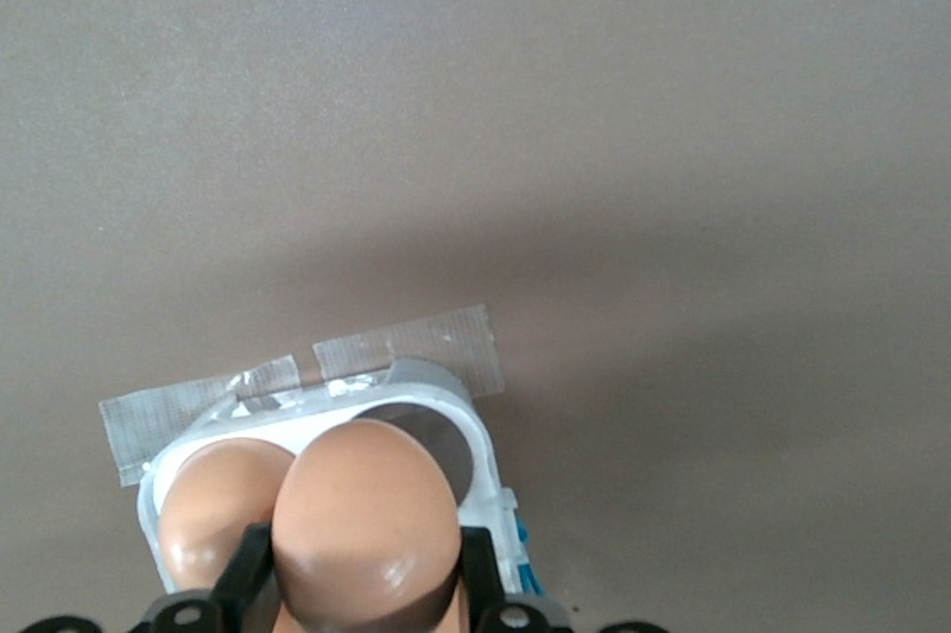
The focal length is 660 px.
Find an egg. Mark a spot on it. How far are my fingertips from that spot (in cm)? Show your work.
Where the fingertips would meet: at (371, 563), depth ≈ 16.4 cm
Egg: at (364, 520), depth ≈ 13.8 cm
Ahead = object depth − fingertip depth = 13.8 − 16.4 = -2.6 cm
Right of the fingertips ≈ 0.0 cm
Down from the fingertips ≈ -1.8 cm
Distance = √(ahead² + right² + down²) = √((-2.6)² + 0.0² + (-1.8)²) = 3.2 cm
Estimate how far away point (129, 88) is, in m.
0.19
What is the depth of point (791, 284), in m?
0.21
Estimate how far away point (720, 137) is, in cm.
19.7
